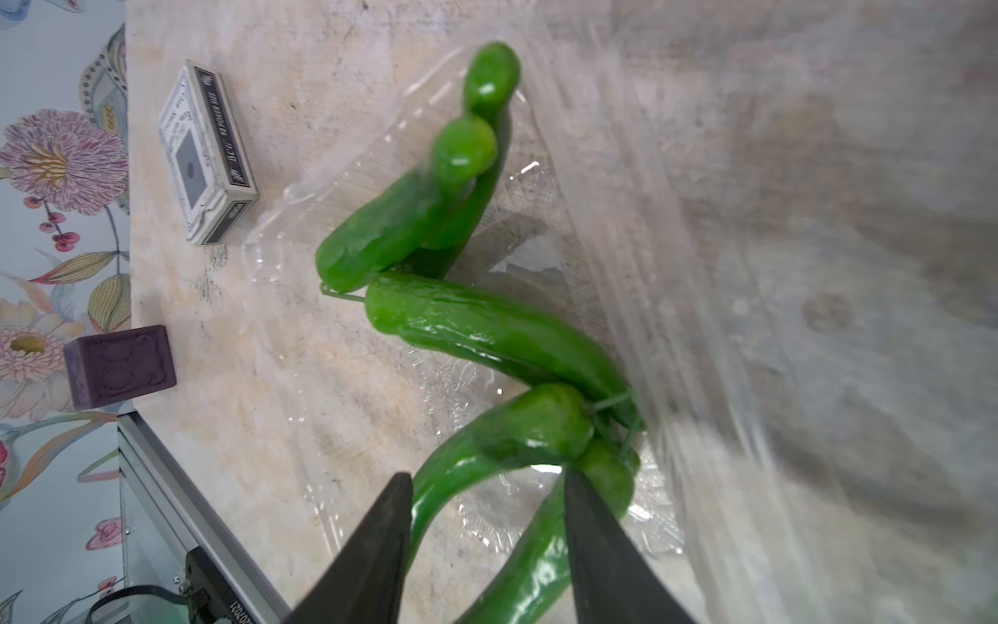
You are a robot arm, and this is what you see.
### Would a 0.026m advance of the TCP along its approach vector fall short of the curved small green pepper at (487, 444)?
no

